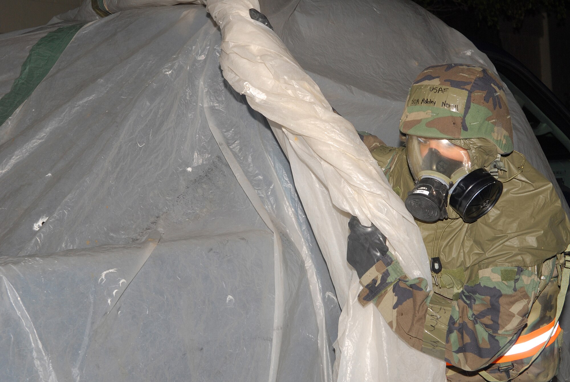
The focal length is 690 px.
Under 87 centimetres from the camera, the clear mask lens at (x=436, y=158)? no
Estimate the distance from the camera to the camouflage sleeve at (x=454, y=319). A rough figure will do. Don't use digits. one hundred sixty-one centimetres
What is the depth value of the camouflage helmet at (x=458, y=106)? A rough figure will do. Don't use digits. one hundred seventy-one centimetres
